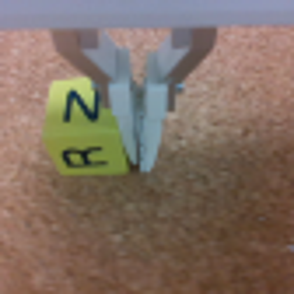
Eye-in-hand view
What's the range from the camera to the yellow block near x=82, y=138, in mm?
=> It's 157 millimeters away.
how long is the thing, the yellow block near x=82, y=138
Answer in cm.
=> Estimated 4.5 centimeters.
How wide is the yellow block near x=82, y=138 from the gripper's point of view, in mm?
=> The yellow block near x=82, y=138: about 32 millimeters.
